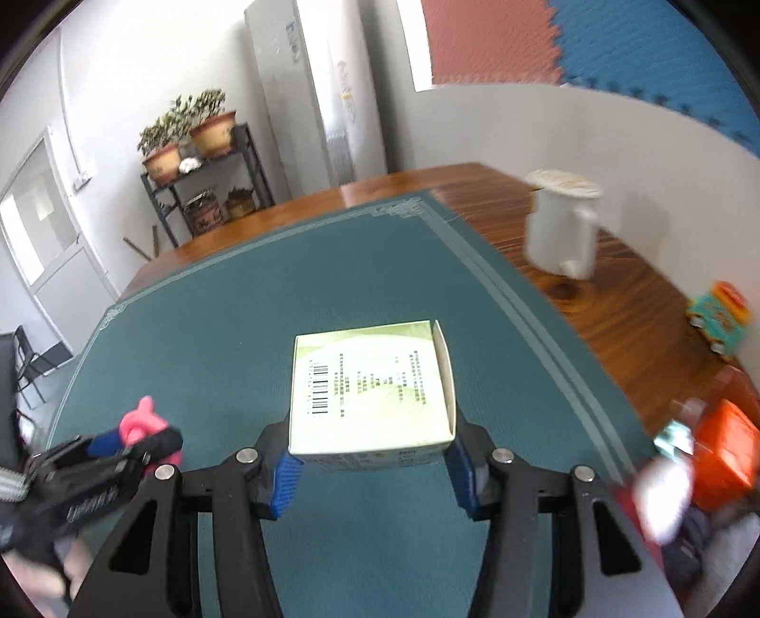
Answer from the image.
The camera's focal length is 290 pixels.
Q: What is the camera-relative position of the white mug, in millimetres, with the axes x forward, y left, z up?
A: [234, -187, 94]
